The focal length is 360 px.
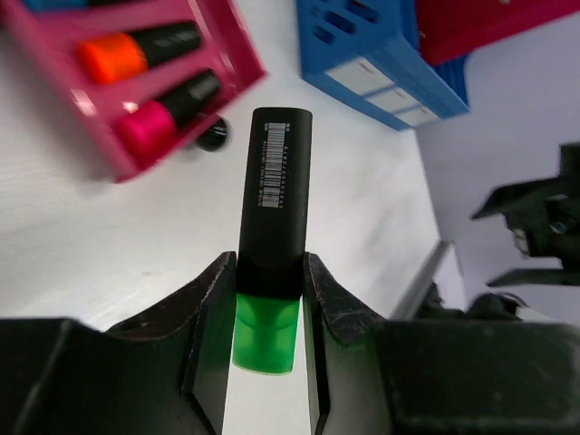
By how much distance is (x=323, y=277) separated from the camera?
0.368 feet

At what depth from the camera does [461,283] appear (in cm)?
89.7

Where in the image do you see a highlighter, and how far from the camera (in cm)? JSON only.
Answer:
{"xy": [275, 181], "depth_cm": 14.2}

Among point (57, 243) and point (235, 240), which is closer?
point (57, 243)

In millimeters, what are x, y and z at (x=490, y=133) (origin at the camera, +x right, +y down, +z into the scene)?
(436, -183, 741)

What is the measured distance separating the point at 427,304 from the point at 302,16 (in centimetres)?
54.0

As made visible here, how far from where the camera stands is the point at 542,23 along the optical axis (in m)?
0.403

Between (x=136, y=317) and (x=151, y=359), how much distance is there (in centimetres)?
3.2

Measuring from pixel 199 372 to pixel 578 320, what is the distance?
949mm

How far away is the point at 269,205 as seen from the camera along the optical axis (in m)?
0.142

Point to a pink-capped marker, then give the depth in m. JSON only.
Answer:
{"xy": [168, 113], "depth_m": 0.257}

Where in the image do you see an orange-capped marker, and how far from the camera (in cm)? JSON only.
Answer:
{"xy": [136, 53], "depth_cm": 24.1}

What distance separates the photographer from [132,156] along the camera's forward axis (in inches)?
9.60

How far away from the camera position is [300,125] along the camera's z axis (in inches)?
5.68

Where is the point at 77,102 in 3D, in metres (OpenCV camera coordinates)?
(-0.117, -0.067, 0.199)

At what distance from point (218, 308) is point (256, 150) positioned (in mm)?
70

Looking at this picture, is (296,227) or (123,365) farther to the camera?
(296,227)

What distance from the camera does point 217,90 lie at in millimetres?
300

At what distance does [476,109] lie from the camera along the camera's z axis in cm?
73.9

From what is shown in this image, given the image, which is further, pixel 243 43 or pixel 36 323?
pixel 243 43
